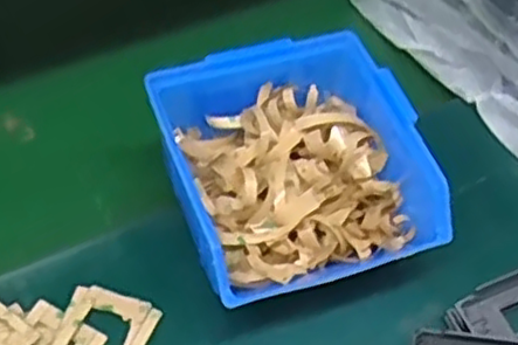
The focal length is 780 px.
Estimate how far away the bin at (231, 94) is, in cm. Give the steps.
Edges: (174, 192), (417, 117)
Real size ≈ 13.5 cm
Apparent size = √((417 - 174)² + (192 - 117)²) = 254 px
Depth = focal length · real size / apparent size = 780 · 13.5 / 254 = 41.5 cm
